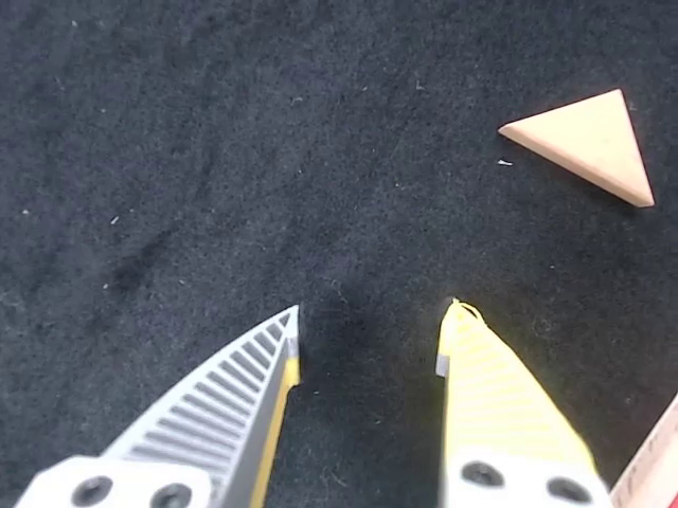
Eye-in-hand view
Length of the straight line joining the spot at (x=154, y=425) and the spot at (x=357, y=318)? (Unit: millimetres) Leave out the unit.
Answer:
70
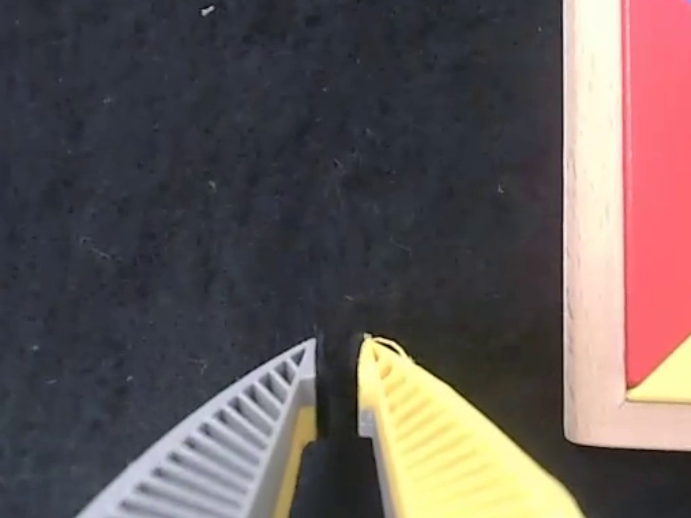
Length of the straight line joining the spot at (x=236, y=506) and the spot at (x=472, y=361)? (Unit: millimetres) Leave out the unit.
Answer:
68
